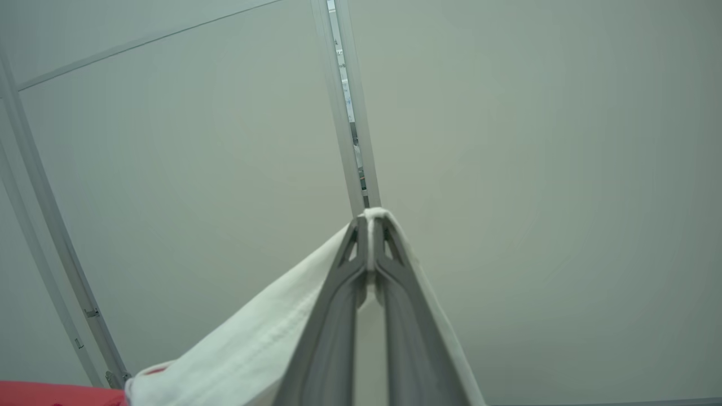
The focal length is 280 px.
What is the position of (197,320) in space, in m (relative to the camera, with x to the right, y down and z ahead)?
(-0.529, 0.386, 0.895)

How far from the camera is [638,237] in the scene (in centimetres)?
64.5

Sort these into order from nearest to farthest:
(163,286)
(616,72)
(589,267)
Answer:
(616,72) → (589,267) → (163,286)

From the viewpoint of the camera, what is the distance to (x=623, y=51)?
0.573 meters

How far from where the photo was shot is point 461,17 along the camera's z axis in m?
0.614

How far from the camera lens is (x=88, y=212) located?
2.761ft

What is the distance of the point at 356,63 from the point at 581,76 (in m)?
0.509

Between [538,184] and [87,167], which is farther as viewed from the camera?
[87,167]

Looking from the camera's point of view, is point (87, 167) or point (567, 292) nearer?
point (567, 292)

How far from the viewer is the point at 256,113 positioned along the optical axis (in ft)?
2.346

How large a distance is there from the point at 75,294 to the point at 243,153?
766 mm

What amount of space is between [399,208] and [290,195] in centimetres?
29.7

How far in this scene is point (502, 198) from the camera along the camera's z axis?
2.256ft

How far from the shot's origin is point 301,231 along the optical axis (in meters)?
0.779

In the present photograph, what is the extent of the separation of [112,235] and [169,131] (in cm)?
40.8

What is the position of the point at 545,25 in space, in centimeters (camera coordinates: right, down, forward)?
(40.5, -38.7, 59.0)

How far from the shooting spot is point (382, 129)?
0.699 meters
